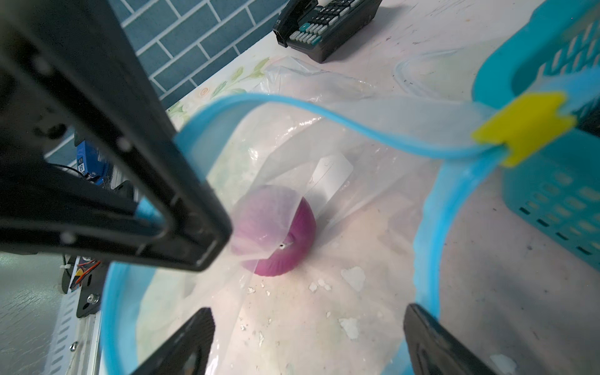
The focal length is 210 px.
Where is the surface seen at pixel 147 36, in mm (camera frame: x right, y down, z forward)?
(-312, -297, 419)

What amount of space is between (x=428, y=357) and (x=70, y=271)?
48.9cm

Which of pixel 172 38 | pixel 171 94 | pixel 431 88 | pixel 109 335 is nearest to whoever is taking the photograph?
pixel 109 335

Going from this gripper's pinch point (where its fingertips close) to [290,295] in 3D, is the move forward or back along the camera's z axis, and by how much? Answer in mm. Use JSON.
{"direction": "forward", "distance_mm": 101}

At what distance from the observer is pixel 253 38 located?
1.616 feet

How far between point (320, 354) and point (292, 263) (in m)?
0.068

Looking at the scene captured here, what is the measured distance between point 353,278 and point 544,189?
0.432 ft

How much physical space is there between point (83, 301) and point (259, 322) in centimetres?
26.8

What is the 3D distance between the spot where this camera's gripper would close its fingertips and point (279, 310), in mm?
112

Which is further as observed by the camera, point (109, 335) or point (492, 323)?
point (492, 323)

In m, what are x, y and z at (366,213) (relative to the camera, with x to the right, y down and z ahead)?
(0.058, 0.015, 0.202)

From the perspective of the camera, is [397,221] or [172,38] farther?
[172,38]

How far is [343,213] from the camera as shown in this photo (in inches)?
8.26

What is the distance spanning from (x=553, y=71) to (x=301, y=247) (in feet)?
0.607

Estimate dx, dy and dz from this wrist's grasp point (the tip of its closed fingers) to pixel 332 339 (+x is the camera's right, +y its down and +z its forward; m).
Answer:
(0.022, 0.056, 0.074)

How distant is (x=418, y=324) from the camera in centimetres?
8.1

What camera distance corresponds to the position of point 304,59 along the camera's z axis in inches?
14.02

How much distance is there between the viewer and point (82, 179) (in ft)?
0.203

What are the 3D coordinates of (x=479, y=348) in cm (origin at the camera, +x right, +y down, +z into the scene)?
(11.2, 9.2, 13.6)

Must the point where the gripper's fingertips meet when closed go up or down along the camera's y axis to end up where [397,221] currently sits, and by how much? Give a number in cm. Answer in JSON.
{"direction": "up", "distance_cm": 3.0}

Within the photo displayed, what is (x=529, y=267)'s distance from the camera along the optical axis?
0.144 m

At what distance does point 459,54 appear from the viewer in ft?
0.799

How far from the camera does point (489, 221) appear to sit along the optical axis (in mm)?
164

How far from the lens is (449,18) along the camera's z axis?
276mm

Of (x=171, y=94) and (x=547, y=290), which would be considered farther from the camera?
(x=171, y=94)

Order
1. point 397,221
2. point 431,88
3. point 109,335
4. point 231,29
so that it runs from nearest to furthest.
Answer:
point 109,335, point 397,221, point 431,88, point 231,29

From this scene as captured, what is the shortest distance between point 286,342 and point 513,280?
0.174m
